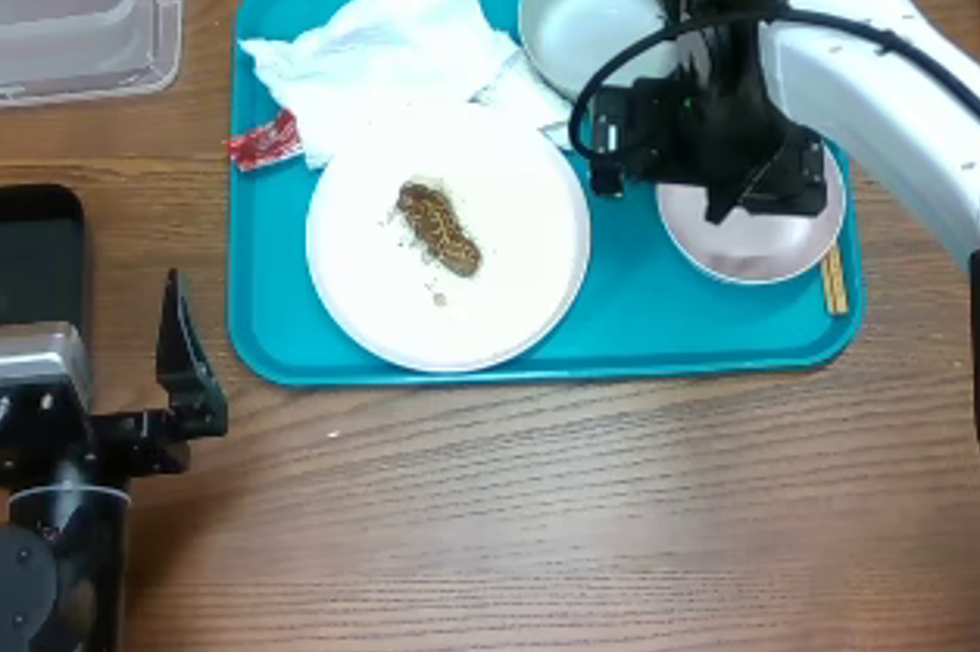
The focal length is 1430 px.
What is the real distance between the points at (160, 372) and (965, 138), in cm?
39.4
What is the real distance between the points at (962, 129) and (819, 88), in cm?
8.4
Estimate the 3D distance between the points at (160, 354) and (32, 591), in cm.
14.6
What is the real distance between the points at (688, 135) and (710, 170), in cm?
2.5
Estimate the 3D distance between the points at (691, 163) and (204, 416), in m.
0.30
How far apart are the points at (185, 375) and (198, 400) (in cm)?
2.1
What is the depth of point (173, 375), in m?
0.70
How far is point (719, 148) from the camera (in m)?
0.77
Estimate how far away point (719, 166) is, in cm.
79.1
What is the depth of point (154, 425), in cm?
69.6
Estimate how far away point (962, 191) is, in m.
0.52
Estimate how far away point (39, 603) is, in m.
0.59
